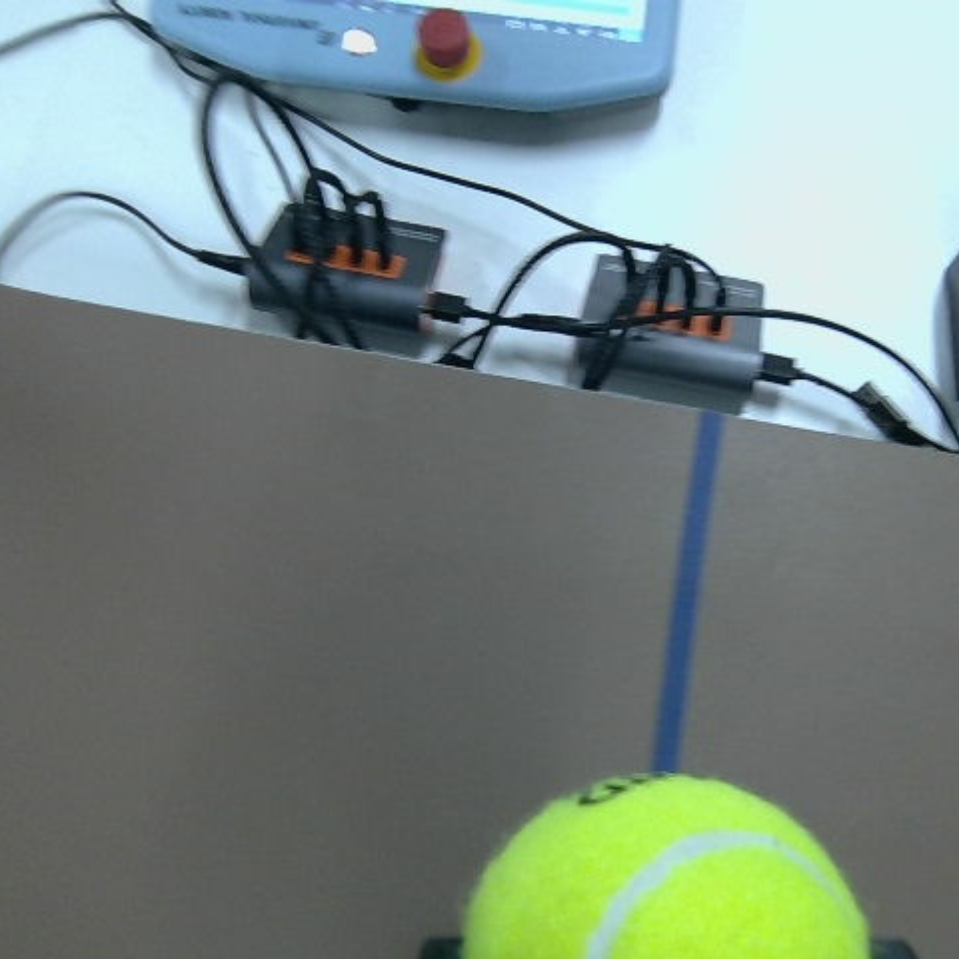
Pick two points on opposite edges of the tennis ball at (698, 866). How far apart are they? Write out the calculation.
Real size: about 5.2 cm
Edges: (488, 866), (834, 866)
Apparent size = 834 - 488 = 346 px
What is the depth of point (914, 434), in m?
0.477
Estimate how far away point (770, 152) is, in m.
0.534
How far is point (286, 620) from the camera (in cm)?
35.7
